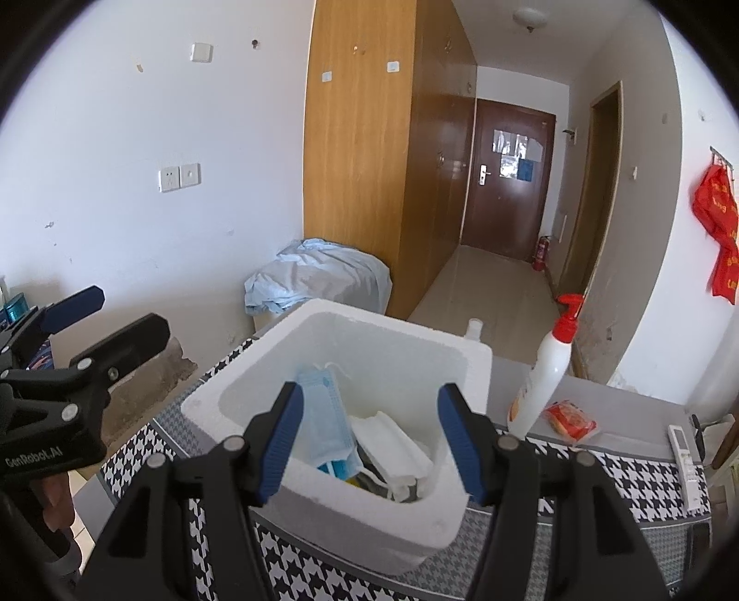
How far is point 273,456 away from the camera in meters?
0.077

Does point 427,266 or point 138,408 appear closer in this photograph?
point 138,408

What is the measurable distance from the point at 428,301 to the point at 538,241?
205.0 cm

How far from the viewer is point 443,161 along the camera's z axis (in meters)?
1.724

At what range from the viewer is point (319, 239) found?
152.0 centimetres

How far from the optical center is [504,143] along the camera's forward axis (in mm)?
2691

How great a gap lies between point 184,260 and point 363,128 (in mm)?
979

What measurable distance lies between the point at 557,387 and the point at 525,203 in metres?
3.360

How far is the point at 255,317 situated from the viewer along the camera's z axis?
4.151ft

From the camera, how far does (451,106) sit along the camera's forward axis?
1.606 meters

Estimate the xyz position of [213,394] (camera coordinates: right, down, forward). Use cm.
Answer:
(-10.2, 5.2, 15.9)

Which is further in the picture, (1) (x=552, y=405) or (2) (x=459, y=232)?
(2) (x=459, y=232)

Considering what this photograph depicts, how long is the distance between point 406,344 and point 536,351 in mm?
1824

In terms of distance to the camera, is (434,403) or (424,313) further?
(424,313)

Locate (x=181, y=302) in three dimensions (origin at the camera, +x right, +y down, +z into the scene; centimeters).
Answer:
(-74.6, -5.0, 94.3)

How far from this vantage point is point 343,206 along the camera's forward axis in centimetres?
137.6

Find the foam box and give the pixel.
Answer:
[466, 365]

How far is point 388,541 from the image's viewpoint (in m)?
0.106

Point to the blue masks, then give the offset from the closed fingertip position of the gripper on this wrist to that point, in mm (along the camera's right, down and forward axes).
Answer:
(323, 416), offset (-43, 54, 111)
